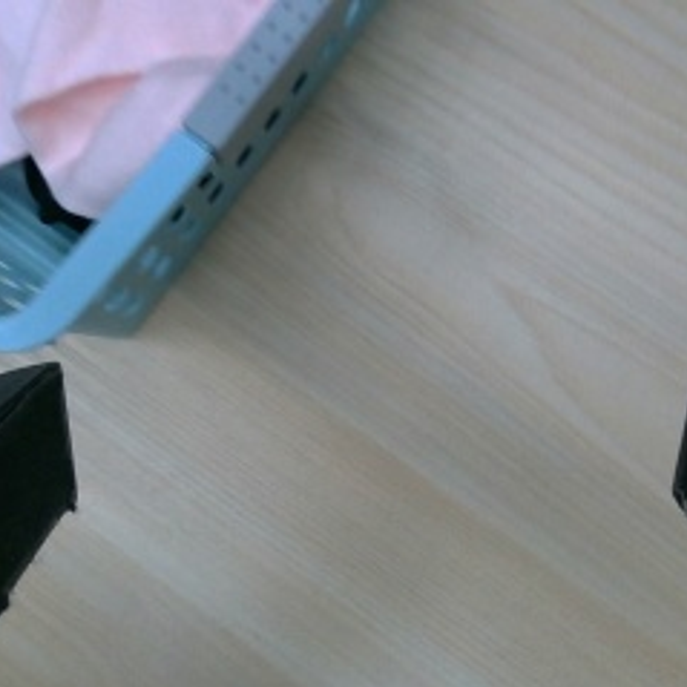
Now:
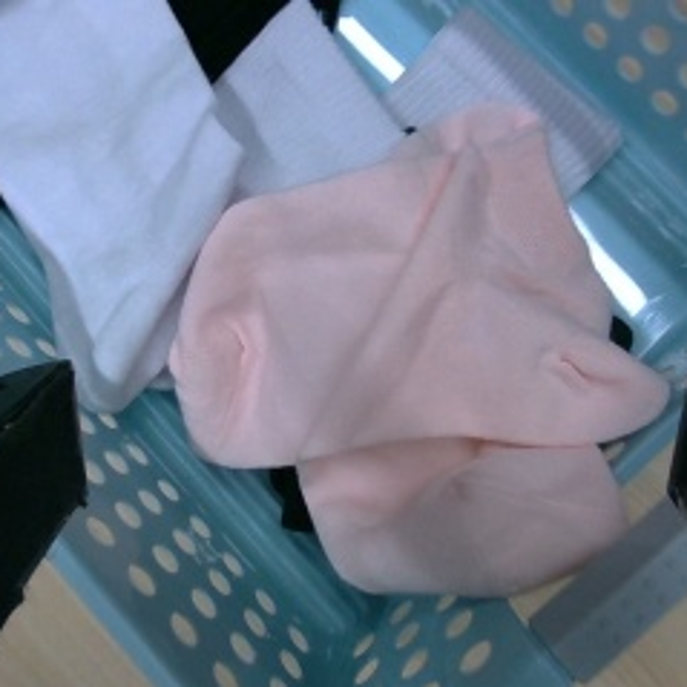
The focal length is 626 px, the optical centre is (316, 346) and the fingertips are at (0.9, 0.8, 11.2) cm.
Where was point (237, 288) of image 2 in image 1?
out of view
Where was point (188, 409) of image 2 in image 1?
out of view
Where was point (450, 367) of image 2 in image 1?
[138, 10]
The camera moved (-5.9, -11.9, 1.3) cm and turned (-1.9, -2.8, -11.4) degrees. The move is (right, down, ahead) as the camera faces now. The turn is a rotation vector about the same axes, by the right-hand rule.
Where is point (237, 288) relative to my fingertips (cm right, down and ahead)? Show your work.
Match in image 1: out of view, so can't triangulate
Depth by eye ≈ 18.7 cm
Right of the camera = (x - centre x) · depth / focal length = (237 - 316) · 18.7 / 626 = -2.4 cm
Down from the camera = (y - centre y) · depth / focal length = (288 - 346) · 18.7 / 626 = -1.7 cm
Offset = (right, down, depth) - fingertips = (-2.4, -1.7, 18.7) - (0.9, 0.8, 11.2) = (-3.3, -2.5, 7.5) cm
Between the fingers? no
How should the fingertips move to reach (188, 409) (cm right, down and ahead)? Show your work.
Match in image 1: out of view, so can't triangulate
Depth by eye ≈ 19.0 cm
Right of the camera = (x - centre x) · depth / focal length = (188 - 316) · 19.0 / 626 = -3.9 cm
Down from the camera = (y - centre y) · depth / focal length = (409 - 346) · 19.0 / 626 = 1.9 cm
Offset = (right, down, depth) - fingertips = (-3.9, 1.9, 19.0) - (0.9, 0.8, 11.2) = (-4.8, 1.1, 7.8) cm
Between the fingers? no
